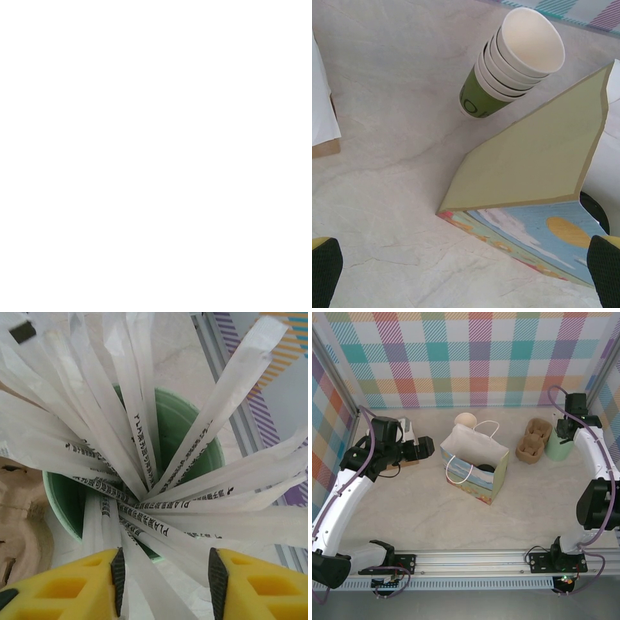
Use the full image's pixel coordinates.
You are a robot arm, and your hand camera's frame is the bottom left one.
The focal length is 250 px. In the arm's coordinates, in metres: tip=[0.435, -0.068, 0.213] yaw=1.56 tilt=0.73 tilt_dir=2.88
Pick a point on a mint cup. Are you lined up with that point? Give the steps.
Mint cup: at (185, 421)
Spot straight below the gripper: (150, 553)
Error right in the image ≈ 0.028 m
Error up in the image ≈ 0.086 m
Image right, in the arm's axes = (cos(yaw), sin(yaw)) = (cos(1.56), sin(1.56)) = (0.011, 1.000)
Image up, in the arm's axes = (-sin(yaw), cos(yaw)) = (-1.000, 0.011)
Move = error right × image right + error up × image up = 0.028 × (0.011, 1.000) + 0.086 × (-1.000, 0.011) = (-0.086, 0.029) m
Target = tip + move = (0.435, -0.068) + (-0.086, 0.029) = (0.349, -0.039) m
Length of the move = √((-0.086)² + 0.029²) = 0.091 m
Lined up (within 0.02 m)? 0.091 ≥ 0.02, so no
